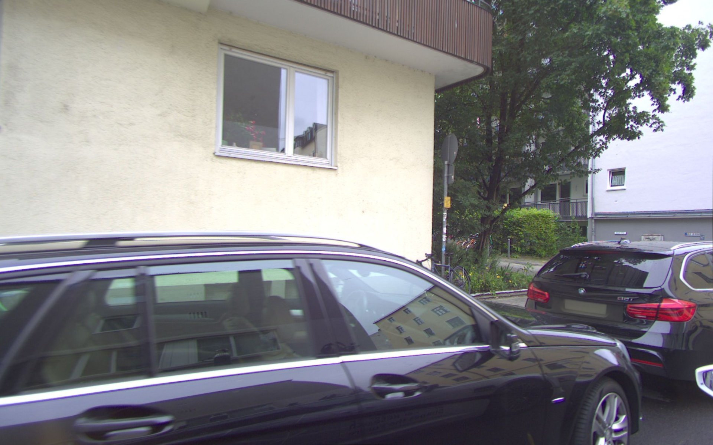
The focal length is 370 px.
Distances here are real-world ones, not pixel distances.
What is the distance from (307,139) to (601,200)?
16.5 m

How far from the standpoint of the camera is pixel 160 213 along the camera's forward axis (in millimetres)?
4682

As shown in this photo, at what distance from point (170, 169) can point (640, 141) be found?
20.9 meters

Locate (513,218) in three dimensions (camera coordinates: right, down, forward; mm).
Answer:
(7807, -317, 18529)

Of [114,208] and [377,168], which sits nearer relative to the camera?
[114,208]

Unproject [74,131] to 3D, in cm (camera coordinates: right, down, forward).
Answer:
(-327, -104, 420)

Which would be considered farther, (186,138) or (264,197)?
(264,197)

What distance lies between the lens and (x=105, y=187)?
172 inches

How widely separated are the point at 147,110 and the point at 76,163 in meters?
1.00

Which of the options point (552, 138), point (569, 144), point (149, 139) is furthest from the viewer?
point (569, 144)

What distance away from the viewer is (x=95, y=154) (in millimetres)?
4330

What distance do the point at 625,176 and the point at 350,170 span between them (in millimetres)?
17905

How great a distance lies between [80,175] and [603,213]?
21710 millimetres

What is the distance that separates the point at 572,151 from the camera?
8.79 meters

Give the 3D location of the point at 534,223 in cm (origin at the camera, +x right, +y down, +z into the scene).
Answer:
(881, -10, 1835)

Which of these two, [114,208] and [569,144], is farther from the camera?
[569,144]

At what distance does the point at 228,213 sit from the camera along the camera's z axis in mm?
5104

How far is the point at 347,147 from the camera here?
6.06 metres

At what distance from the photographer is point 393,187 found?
256 inches

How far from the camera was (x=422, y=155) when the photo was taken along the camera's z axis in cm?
683

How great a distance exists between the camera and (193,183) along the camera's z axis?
486 cm

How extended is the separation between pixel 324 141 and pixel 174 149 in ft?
7.26

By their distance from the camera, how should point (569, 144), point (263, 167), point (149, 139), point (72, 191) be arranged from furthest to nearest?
point (569, 144), point (263, 167), point (149, 139), point (72, 191)
